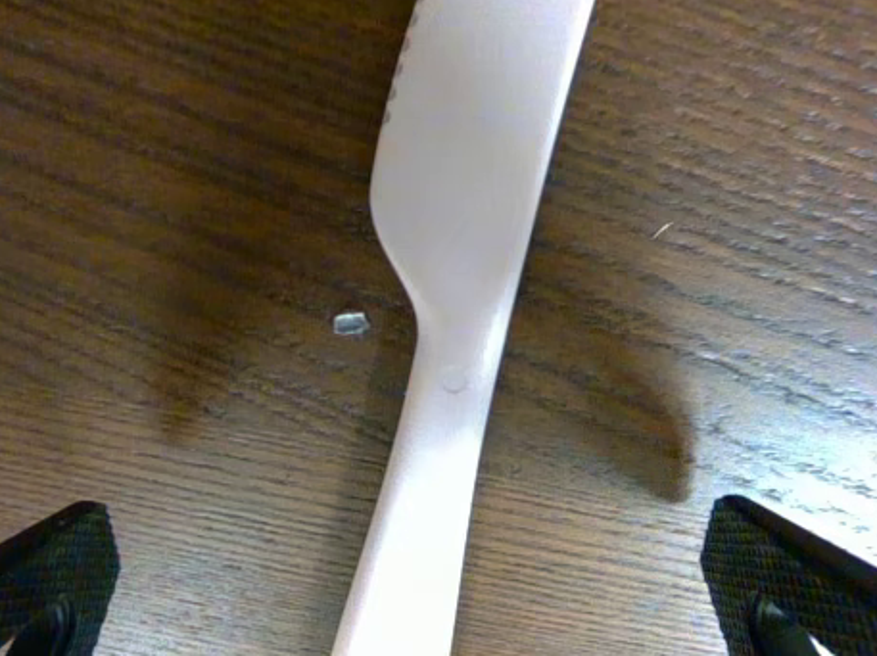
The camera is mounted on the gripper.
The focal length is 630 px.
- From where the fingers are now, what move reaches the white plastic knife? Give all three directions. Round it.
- To get to the white plastic knife: 1 cm to the right, 7 cm up and 1 cm forward.
